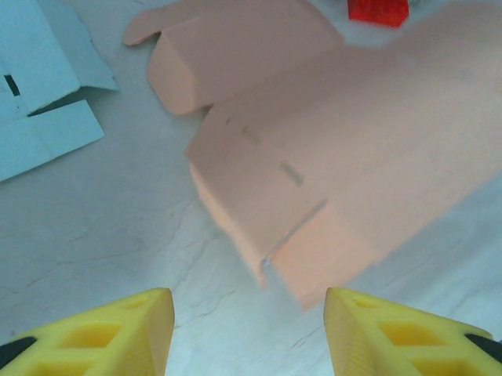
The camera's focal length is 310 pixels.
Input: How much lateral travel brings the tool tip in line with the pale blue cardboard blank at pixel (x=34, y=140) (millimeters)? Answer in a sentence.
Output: Measured left/right from the fingertips, the pale blue cardboard blank at pixel (x=34, y=140) sits 169 millimeters to the left.
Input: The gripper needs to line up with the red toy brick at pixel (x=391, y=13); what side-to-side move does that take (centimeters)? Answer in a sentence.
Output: Seen from the wrist camera, the red toy brick at pixel (x=391, y=13) is offset from the fingertips by 16.2 centimeters to the right.
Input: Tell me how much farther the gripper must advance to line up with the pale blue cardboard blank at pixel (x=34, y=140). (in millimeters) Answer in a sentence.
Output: To be level with the pale blue cardboard blank at pixel (x=34, y=140), the gripper must still advance 167 millimeters.
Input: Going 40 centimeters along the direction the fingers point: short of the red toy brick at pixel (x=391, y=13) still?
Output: No.
